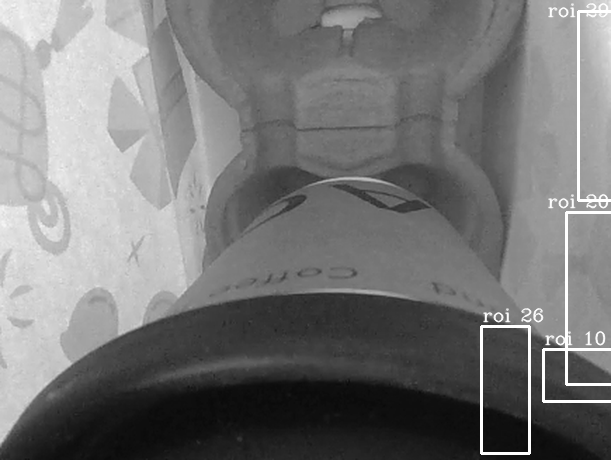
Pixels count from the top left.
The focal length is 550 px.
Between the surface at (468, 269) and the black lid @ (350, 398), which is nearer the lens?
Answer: the black lid @ (350, 398)
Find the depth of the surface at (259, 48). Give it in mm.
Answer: 180 millimetres
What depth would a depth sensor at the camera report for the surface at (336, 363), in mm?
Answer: 47 millimetres
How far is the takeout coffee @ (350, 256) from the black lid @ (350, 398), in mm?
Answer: 26 millimetres
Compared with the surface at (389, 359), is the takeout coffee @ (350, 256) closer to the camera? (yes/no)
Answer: no
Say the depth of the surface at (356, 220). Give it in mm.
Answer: 91 millimetres
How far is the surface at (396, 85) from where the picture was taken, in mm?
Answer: 164 millimetres
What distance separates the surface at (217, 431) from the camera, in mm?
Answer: 51 millimetres
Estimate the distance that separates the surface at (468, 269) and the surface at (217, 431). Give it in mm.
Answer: 48 millimetres
